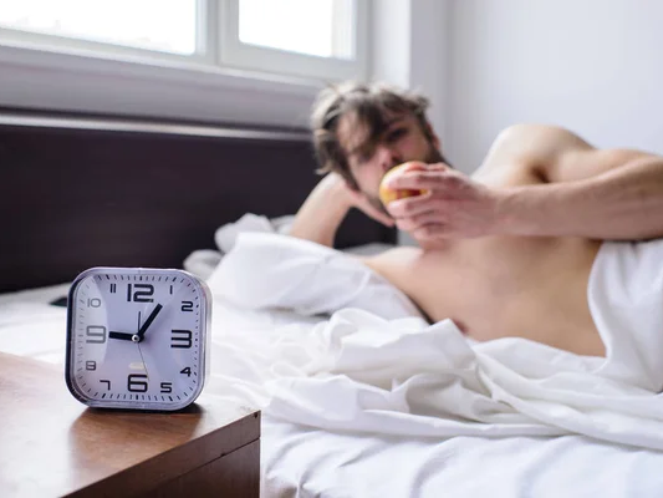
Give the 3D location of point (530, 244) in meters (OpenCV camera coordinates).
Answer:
(0.33, -0.01, 1.18)

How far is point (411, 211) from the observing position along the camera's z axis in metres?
1.14

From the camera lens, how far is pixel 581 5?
202 cm

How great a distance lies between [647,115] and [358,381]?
1462mm

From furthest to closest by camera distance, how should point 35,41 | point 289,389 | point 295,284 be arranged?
1. point 35,41
2. point 295,284
3. point 289,389

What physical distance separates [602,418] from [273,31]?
1670 mm

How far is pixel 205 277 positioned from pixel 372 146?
437 mm

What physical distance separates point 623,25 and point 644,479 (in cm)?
163

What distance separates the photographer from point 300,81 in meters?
2.01

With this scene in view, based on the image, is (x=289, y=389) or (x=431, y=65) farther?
(x=431, y=65)

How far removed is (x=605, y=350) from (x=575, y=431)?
12.4 inches

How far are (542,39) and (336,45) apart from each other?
0.66m

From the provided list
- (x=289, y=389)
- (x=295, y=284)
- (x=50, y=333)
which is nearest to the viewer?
(x=289, y=389)

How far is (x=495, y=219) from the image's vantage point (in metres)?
1.11

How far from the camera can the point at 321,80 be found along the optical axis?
2176 mm

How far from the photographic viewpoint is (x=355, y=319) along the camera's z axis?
1.01 metres

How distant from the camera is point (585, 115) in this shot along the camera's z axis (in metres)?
2.05

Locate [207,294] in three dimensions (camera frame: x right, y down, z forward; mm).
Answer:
(-99, 36, 563)

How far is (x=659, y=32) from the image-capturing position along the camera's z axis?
1877 millimetres

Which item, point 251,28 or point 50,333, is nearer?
point 50,333

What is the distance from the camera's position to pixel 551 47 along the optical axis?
209 cm

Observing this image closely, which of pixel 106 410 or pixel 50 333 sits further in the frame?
pixel 50 333

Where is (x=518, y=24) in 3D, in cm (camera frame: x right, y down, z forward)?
(57, -68, 215)
